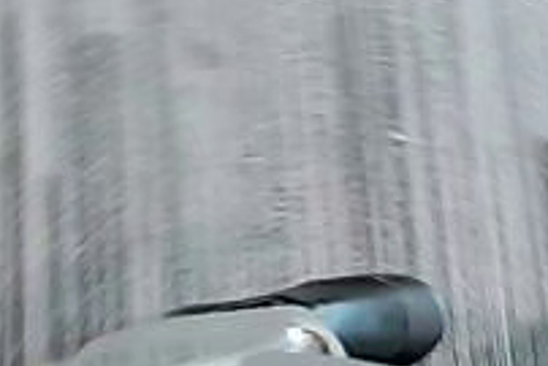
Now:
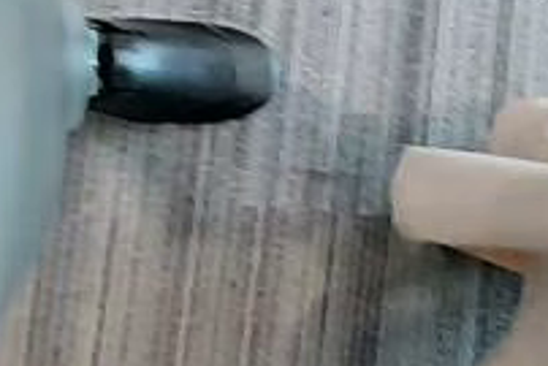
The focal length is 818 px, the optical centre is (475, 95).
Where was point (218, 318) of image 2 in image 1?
out of view
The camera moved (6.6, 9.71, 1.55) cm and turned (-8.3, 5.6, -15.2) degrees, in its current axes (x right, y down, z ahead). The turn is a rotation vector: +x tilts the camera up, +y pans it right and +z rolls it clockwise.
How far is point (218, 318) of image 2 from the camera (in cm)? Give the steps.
In image 1: out of view, so can't triangulate
Estimated depth ≈ 58.1 cm
